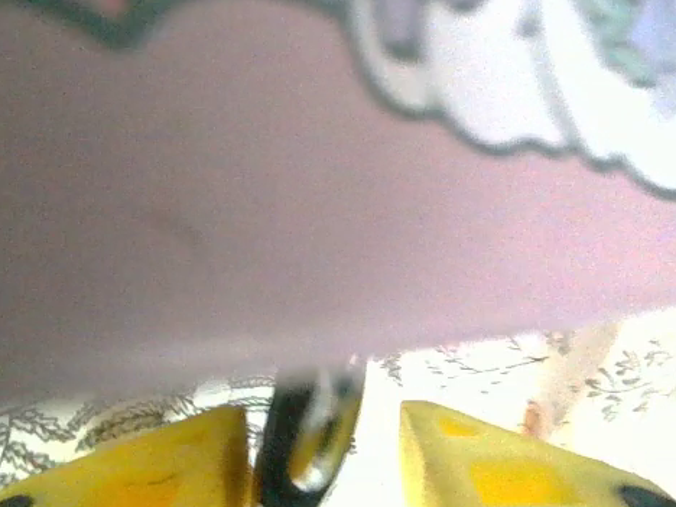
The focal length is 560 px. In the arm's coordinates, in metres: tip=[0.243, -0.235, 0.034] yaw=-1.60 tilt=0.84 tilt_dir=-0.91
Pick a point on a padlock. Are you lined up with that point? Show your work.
Padlock: at (306, 444)
Where the gripper would land if lowered vertically: (320, 430)
Gap right in the picture ~ -0.003 m
Gap up in the picture ~ -0.001 m
Picture right, in the arm's axes = (cos(yaw), sin(yaw)) = (cos(-1.60), sin(-1.60)) = (-0.029, -1.000)
Picture up, in the arm's axes = (-sin(yaw), cos(yaw)) = (1.000, -0.029)
Move = gap right * picture right + gap up * picture up = -0.003 * (-0.029, -1.000) + (-0.001) * (1.000, -0.029) = (-0.001, 0.003) m
New position = tip + move = (0.243, -0.235) + (-0.001, 0.003) = (0.242, -0.232) m
Length of the move = sqrt((-0.001)**2 + 0.003**2) = 0.003 m
Lined up (within 0.02 m)? 0.003 < 0.02, so yes
